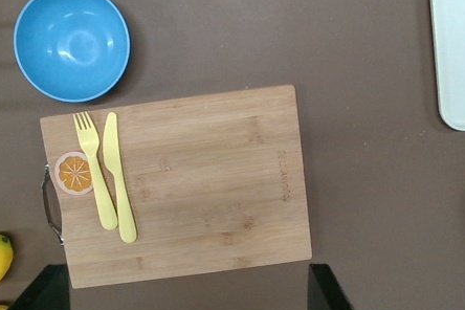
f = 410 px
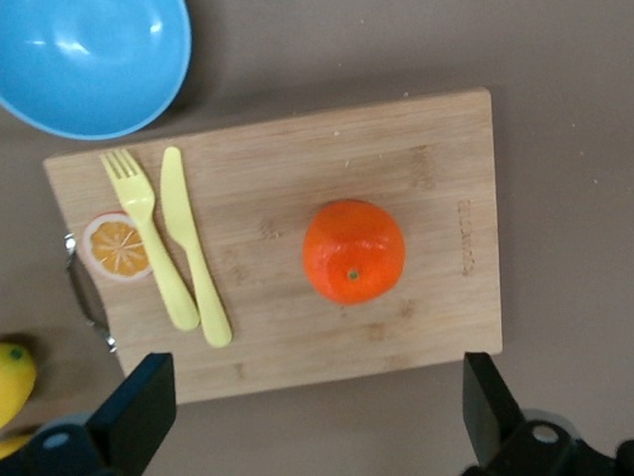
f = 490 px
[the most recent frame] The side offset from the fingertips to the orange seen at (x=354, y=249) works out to 12 millimetres right.
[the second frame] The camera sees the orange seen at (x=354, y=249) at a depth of 330 millimetres.
